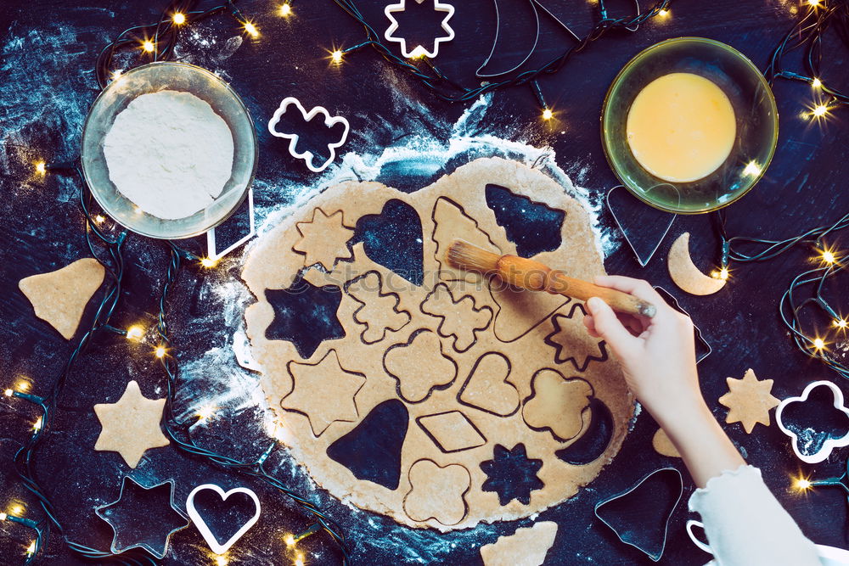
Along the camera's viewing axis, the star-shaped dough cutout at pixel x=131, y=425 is 0.616 m out.
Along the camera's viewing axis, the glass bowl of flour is 0.593 m out.
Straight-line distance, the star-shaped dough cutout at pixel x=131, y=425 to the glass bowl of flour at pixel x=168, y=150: 0.248 m.
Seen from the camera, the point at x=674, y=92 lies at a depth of 0.609 m.
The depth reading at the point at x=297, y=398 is 0.620 m.
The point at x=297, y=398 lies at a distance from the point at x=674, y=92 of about 0.435 m.
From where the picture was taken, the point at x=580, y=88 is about 0.629 m away.
